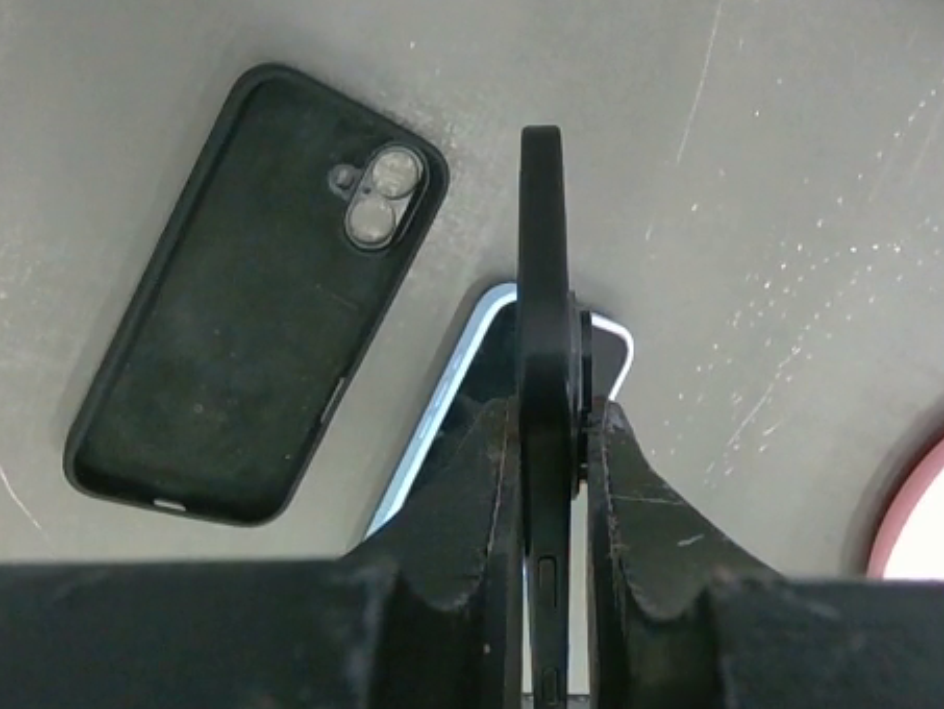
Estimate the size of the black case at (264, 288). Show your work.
Actual span ≈ 15.3 cm
Edges: (156, 506), (356, 105)
Apparent span = √((356 − 156)² + (506 − 105)²) = 448 px
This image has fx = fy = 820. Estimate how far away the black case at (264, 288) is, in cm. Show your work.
Depth = focal length × actual span ÷ apparent span = 820 × 15.3 ÷ 448 = 28.0 cm
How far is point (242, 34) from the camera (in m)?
0.244
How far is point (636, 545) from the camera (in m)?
0.081
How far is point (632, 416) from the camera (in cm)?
37.5
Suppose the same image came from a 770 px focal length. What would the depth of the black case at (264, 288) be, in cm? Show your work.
Depth = focal length × actual span ÷ apparent span = 770 × 15.3 ÷ 448 = 26.3 cm
